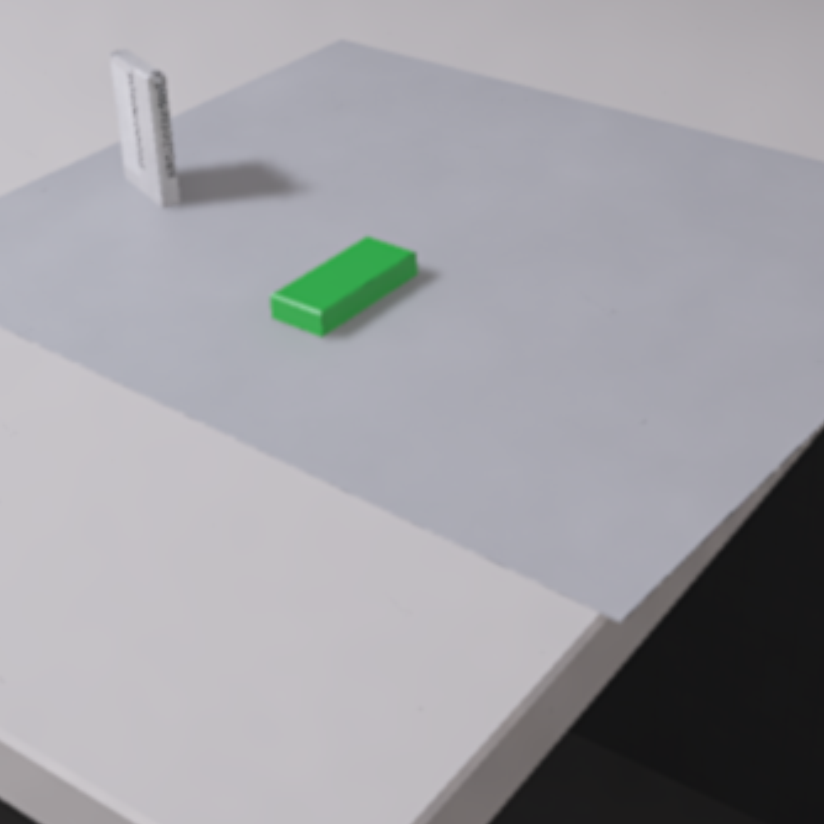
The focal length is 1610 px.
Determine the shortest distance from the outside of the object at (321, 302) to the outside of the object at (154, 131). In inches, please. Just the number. 4.0
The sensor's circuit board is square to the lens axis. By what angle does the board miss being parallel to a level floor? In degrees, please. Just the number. 56
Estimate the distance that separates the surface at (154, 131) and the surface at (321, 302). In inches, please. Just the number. 5.2
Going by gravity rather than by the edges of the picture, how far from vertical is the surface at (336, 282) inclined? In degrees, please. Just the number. 89
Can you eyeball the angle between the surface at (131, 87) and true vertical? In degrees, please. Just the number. 1
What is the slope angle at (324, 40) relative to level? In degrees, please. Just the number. 2
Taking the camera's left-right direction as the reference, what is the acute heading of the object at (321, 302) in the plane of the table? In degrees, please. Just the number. 52
